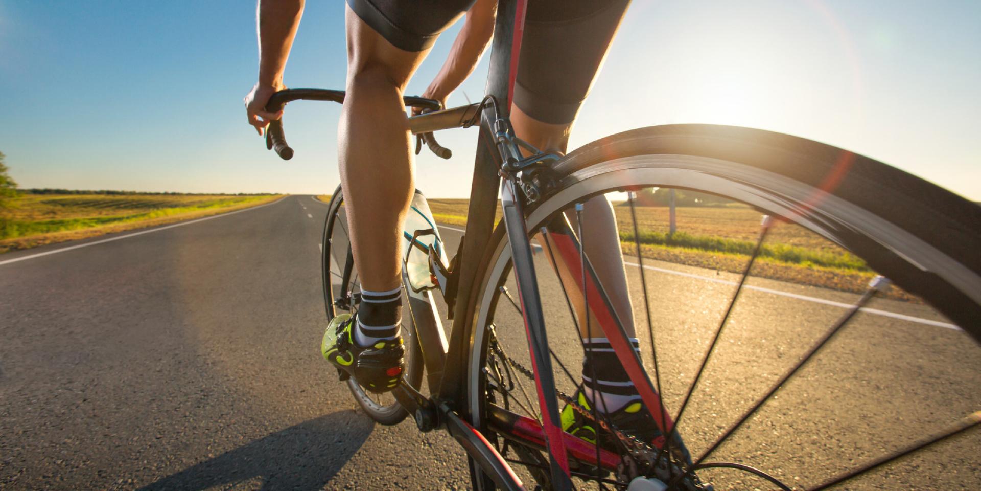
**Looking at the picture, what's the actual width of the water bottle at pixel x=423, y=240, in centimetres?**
6.9 cm

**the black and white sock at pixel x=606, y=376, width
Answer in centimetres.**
8.1 cm

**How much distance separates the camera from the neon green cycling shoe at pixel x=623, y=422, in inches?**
24.0 in

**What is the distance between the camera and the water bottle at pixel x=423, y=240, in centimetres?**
88.1 cm

